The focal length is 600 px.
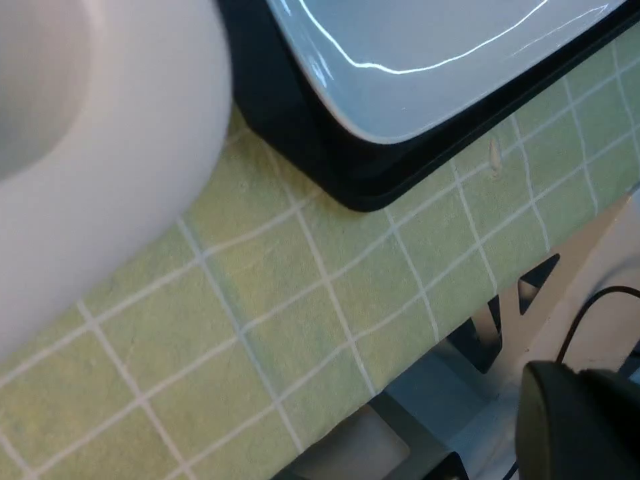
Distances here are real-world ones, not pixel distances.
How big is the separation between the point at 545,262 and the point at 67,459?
0.305 metres

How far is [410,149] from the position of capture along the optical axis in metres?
0.293

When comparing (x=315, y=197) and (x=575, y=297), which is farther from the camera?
(x=575, y=297)

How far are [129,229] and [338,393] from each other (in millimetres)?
221

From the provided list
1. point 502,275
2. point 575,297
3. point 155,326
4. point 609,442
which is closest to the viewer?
point 609,442

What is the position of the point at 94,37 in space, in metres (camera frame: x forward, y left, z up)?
(0.092, 0.033, 0.030)

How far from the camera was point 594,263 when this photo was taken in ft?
1.335

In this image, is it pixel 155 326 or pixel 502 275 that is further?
pixel 502 275

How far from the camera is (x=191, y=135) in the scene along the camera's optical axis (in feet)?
0.345

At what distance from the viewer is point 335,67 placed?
10.17 inches

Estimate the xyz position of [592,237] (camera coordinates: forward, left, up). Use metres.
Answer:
(0.390, -0.180, 0.002)

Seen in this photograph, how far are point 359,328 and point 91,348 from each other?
12.5cm

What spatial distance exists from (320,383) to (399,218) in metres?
0.090

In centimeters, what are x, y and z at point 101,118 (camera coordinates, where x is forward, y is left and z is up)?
(9.5, 3.3, 1.9)

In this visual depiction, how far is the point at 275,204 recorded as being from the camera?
0.266m

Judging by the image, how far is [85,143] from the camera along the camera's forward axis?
0.095m

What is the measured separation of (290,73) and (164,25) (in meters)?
0.139

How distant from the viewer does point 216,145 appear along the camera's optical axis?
0.113 metres

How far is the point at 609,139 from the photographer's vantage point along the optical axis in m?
0.370

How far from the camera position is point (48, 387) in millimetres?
233

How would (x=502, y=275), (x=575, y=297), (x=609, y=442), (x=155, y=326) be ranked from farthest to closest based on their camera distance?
(x=575, y=297) > (x=502, y=275) > (x=155, y=326) > (x=609, y=442)
